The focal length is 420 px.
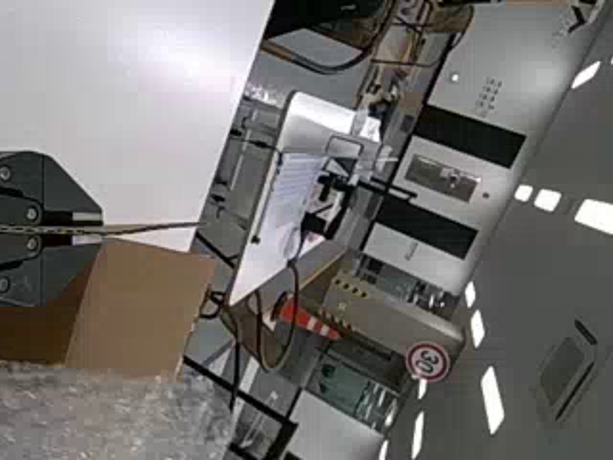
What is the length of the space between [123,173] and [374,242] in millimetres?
9563

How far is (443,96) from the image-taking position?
897.9 cm

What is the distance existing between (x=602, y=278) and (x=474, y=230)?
17.643 feet

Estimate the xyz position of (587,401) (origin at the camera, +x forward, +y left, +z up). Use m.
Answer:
(3.261, -2.070, -1.275)

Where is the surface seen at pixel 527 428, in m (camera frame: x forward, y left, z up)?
(3.895, -1.972, -1.784)

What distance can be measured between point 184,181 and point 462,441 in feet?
19.178

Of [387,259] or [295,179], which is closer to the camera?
[295,179]

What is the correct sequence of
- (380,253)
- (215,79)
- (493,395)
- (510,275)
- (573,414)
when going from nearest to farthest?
(215,79) → (573,414) → (493,395) → (510,275) → (380,253)

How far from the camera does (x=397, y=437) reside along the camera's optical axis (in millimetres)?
7983

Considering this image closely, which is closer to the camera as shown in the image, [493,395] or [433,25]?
[433,25]

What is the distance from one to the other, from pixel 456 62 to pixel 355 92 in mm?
5456

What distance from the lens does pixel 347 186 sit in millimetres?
1412

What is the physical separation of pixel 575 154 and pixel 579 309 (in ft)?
10.647

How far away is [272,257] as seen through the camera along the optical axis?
131.0cm

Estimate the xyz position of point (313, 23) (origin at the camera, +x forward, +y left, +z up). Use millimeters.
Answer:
(1134, -16, 565)

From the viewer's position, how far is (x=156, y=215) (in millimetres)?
446

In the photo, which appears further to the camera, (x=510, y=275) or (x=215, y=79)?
(x=510, y=275)

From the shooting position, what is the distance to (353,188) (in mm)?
1448

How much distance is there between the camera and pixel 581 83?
309.48 inches

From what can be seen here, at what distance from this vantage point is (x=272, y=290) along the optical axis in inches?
188.66

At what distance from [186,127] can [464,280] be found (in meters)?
9.720

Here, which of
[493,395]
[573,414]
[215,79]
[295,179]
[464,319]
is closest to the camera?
[215,79]

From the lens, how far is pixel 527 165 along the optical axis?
345.08 inches
